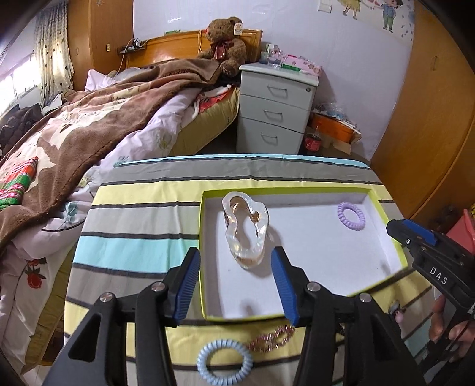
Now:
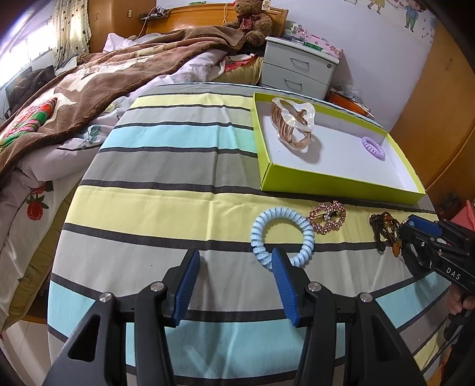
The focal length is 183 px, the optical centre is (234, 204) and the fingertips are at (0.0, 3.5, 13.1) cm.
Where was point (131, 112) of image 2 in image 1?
[93, 212]
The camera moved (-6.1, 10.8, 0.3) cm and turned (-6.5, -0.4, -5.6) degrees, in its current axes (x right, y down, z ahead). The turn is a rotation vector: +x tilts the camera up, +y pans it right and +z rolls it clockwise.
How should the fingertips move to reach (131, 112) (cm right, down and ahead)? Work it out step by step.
In image 1: (93, 212)
Lens distortion: too large to triangulate
Depth by eye ≈ 22.5 cm
Right of the camera ≈ -16.1 cm
Down from the camera ≈ -14.4 cm
Offset = (right, down, depth) - fingertips = (-16.1, -14.4, 22.5) - (0.0, 3.5, 13.1) = (-16.1, -17.9, 9.4) cm
Is that point where the fingertips would close? no
